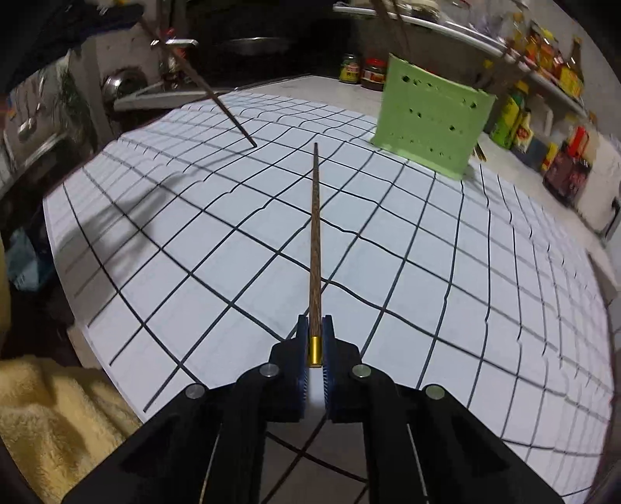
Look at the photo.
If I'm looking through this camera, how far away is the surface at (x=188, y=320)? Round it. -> about 13 cm
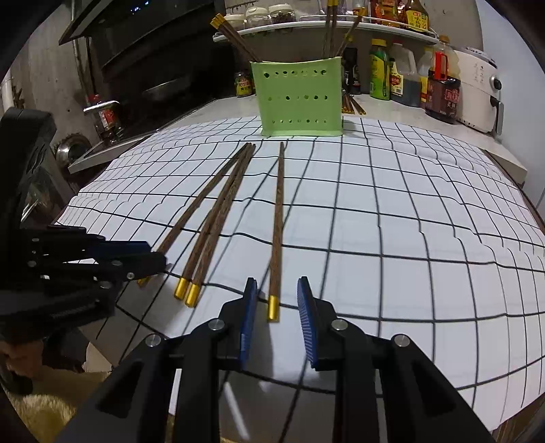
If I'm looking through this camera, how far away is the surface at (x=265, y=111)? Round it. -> about 30 cm
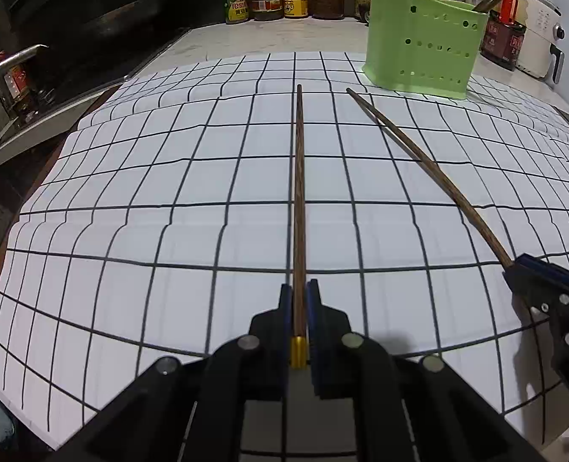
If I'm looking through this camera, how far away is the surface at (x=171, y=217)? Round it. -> about 16 cm
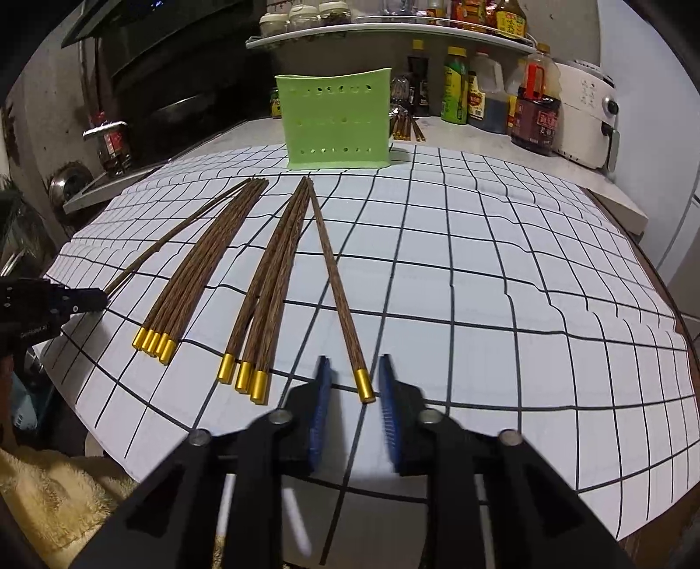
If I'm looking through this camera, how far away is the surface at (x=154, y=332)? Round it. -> about 15 cm
